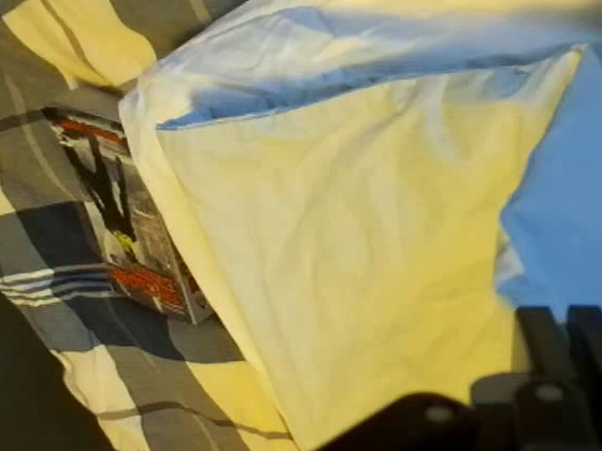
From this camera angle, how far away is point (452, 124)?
11.34 inches

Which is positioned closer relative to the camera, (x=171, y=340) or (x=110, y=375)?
(x=171, y=340)

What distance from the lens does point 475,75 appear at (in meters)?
0.28

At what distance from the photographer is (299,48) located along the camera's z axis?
377 millimetres

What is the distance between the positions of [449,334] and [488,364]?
2.2 centimetres

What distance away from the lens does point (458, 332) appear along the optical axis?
34.2 centimetres

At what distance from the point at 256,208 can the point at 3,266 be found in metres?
0.51

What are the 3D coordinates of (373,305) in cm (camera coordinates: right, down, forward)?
(3.5, 3.9, 37.8)

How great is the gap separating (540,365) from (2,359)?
114.5 centimetres

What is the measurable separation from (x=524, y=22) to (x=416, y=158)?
0.07m

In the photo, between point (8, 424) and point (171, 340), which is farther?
point (8, 424)

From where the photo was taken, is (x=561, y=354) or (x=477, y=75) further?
(x=477, y=75)

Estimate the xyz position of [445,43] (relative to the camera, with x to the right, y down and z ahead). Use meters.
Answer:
(0.059, -0.074, 0.319)

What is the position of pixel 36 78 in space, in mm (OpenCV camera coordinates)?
(-204, -114, 667)

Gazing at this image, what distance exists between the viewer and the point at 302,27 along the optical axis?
378 mm

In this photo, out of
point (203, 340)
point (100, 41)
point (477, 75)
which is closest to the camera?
point (477, 75)

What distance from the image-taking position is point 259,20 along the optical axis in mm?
403

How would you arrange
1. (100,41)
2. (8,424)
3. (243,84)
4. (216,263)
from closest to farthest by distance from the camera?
(243,84) < (216,263) < (100,41) < (8,424)

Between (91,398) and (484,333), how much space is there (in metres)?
0.62

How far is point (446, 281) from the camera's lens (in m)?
0.33

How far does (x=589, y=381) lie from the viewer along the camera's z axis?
13.5 cm

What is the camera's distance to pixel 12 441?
1151 mm

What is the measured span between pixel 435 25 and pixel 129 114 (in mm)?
238
